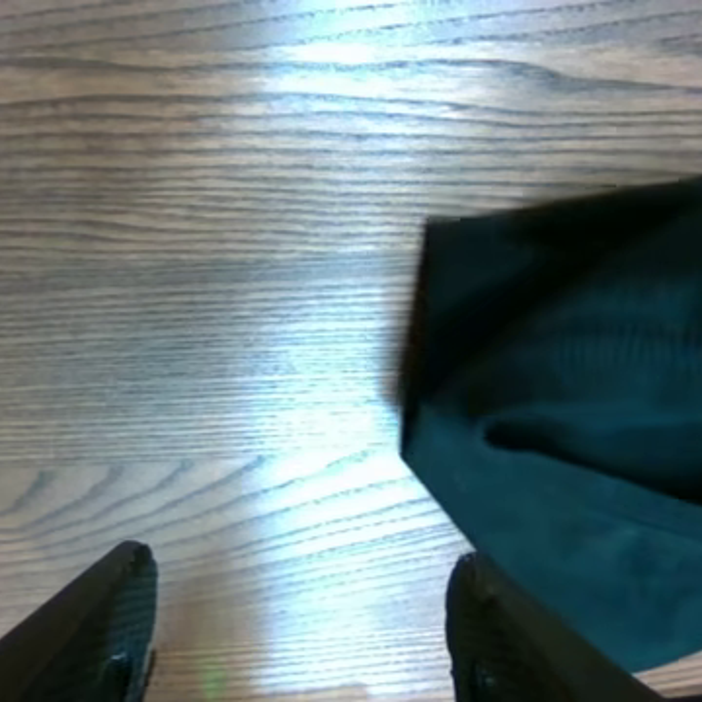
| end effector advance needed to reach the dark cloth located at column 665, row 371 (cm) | 12.8 |
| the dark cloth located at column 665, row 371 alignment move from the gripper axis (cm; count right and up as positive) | [+12.8, -3.2] |
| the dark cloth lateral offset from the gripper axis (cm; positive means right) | +12.8 |
